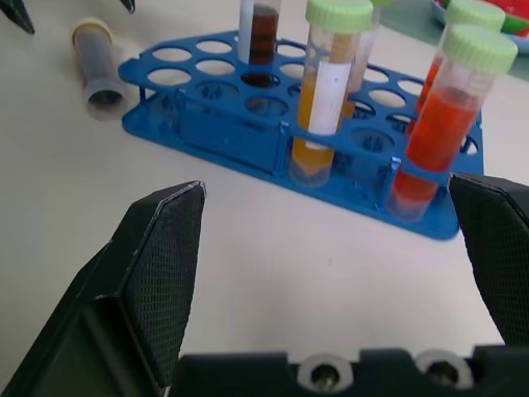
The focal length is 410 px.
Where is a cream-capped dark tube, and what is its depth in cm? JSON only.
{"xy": [91, 35], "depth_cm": 33.1}
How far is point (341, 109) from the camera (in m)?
0.246
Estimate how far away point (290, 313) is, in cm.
19.9
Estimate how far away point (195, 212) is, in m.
0.096
